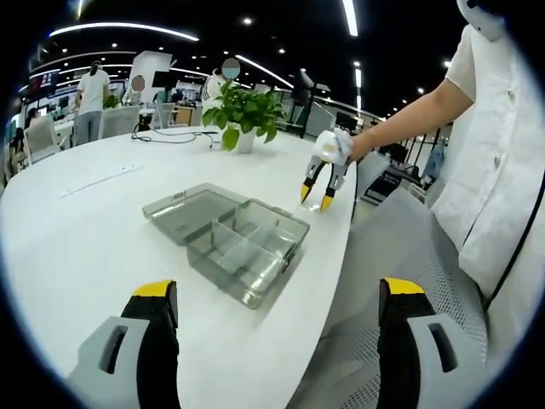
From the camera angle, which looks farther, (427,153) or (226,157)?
(427,153)

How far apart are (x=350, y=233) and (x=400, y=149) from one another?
3.277 meters

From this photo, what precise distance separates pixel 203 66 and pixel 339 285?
5.962m

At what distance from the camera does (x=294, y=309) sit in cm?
19.7

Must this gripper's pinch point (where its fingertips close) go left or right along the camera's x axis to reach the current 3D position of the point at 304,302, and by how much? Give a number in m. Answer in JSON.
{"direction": "right", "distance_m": 0.034}

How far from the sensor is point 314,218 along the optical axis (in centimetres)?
41.2

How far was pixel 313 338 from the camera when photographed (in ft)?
0.535

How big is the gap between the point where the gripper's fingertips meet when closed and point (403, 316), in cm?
8.2

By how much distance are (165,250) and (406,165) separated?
3.631m

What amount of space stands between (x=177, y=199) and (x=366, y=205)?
285.4 cm

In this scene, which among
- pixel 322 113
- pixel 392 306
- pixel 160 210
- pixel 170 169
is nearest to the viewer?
pixel 392 306

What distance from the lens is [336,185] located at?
1.349 feet

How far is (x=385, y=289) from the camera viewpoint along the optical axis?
8.6 centimetres

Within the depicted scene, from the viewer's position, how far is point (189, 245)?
19.1cm

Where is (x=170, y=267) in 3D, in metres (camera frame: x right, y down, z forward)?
(-0.142, 0.086, 0.200)

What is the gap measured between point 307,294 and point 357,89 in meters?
5.605

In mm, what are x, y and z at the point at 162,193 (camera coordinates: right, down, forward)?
(-252, -21, 339)

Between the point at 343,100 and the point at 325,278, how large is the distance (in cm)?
613.2

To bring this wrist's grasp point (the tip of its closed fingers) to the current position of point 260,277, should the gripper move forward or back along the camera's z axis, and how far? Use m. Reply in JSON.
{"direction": "forward", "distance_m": 0.072}

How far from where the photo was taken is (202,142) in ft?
2.593

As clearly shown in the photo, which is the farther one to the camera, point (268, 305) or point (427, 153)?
point (427, 153)

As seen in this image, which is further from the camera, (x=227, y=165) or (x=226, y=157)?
(x=226, y=157)

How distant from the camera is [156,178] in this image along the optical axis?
15.36 inches

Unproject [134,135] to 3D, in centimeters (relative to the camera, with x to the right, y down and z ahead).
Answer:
(-74.6, -35.4, 67.2)

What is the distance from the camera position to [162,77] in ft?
7.569

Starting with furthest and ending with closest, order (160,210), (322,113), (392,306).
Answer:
(322,113), (160,210), (392,306)

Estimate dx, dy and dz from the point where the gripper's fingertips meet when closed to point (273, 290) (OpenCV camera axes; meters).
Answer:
(-0.007, 0.057, 0.103)
